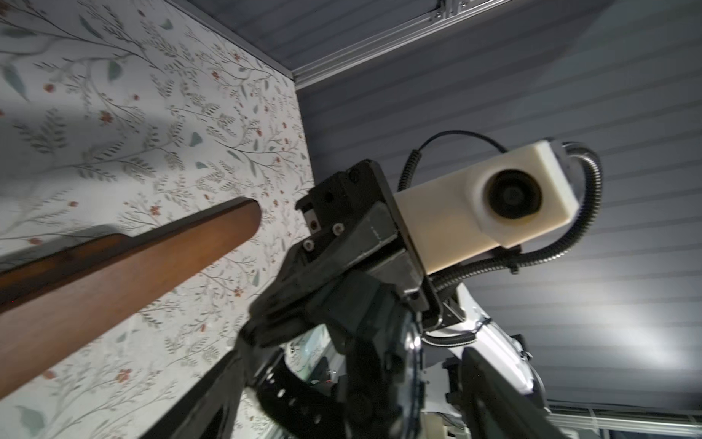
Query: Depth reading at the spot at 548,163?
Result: About 8.8cm.
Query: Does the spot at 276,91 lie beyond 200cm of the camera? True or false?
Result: False
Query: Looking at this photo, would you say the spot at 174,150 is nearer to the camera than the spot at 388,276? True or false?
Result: False
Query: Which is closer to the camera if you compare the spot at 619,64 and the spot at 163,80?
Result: That would be the spot at 163,80.
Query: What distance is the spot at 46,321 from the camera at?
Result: 12.8cm, roughly.
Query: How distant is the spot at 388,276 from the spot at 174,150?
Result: I get 39.4cm.
